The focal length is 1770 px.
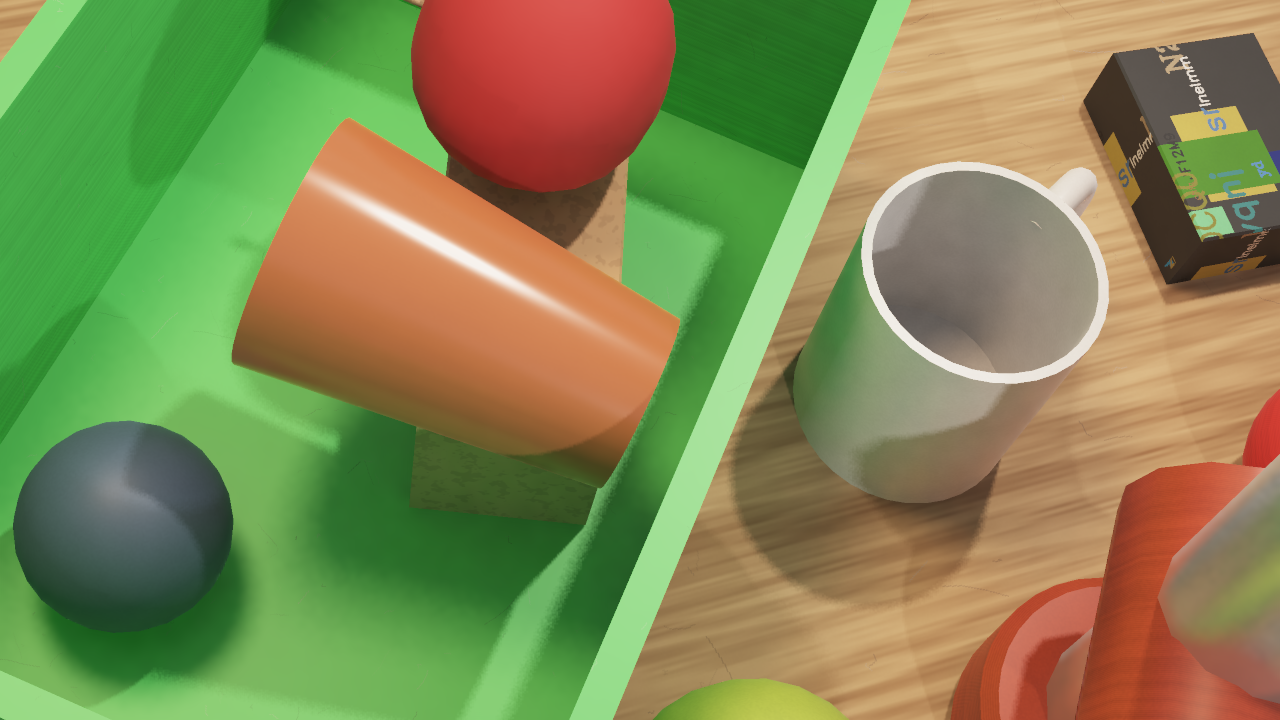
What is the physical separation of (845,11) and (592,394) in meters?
0.167

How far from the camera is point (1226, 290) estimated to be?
60.5 centimetres

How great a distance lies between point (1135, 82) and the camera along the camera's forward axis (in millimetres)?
603

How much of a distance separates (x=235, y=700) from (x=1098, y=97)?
0.358 m

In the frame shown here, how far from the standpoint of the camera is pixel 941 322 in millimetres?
577

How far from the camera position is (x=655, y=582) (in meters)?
0.396

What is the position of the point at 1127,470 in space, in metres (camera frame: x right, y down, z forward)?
(0.156, 0.035, 0.567)

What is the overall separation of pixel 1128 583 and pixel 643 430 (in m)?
0.166

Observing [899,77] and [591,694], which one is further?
[899,77]

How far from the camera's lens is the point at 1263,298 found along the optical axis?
60.6cm

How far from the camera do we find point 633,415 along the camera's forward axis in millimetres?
431

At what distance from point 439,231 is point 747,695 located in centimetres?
14.2

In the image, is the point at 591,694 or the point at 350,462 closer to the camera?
the point at 591,694

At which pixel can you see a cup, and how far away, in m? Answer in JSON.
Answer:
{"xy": [450, 315], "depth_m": 0.422}

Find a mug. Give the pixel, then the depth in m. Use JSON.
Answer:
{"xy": [970, 303], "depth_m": 0.564}

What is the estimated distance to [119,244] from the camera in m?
0.537

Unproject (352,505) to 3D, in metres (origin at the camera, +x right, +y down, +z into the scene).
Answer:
(-0.084, 0.043, 0.518)

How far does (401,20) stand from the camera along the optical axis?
0.602 m

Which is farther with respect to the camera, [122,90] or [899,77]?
[899,77]
